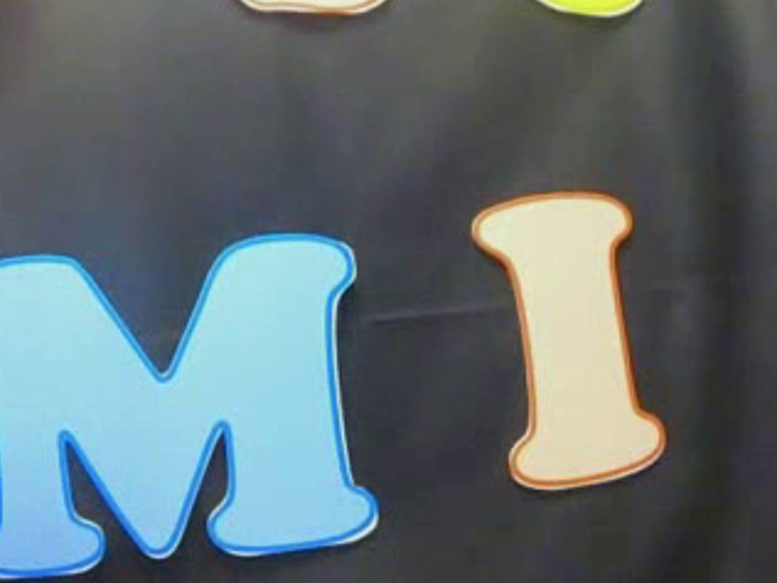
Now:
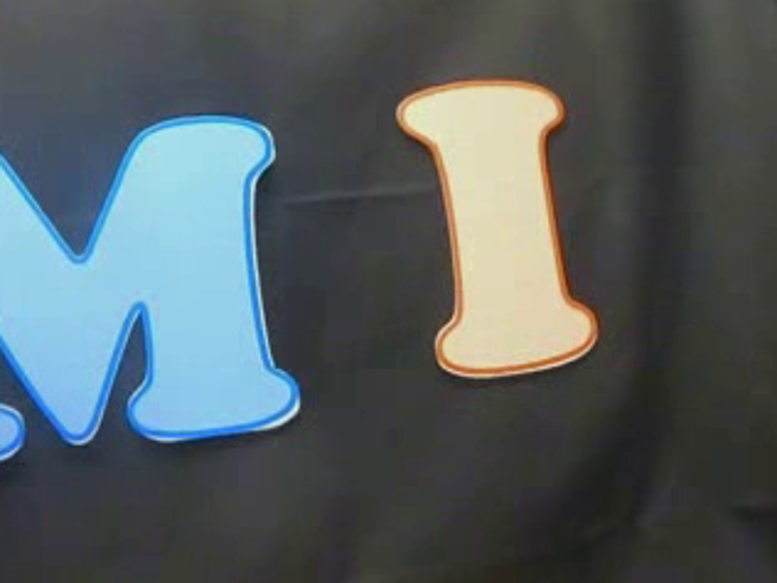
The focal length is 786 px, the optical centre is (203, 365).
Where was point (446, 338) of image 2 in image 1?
[520, 452]
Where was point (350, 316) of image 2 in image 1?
[426, 430]
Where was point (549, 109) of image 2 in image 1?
[618, 220]
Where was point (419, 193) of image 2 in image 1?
[494, 309]
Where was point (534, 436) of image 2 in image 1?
[603, 542]
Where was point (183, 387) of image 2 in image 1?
[264, 504]
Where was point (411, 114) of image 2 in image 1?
[486, 229]
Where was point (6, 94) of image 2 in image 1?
[88, 205]
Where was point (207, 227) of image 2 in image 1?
[290, 348]
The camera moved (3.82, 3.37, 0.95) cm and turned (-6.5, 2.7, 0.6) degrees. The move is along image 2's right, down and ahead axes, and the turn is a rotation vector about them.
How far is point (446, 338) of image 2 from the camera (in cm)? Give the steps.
Same point in image 1: (520, 452)
Lens distortion: too large to triangulate
Depth by eye ≈ 64.2 cm
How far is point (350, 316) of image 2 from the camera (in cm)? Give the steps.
Same point in image 1: (426, 430)
Lens distortion: too large to triangulate
Depth by eye ≈ 63.7 cm
